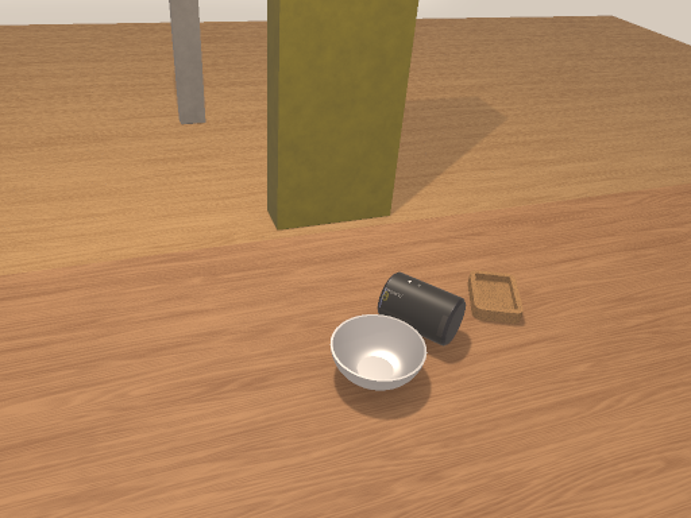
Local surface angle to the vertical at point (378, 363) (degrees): 90
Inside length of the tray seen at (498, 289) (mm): 86
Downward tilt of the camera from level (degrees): 35
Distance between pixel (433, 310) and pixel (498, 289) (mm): 194
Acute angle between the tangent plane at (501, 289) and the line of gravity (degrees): 89
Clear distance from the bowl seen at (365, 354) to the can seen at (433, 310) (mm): 18
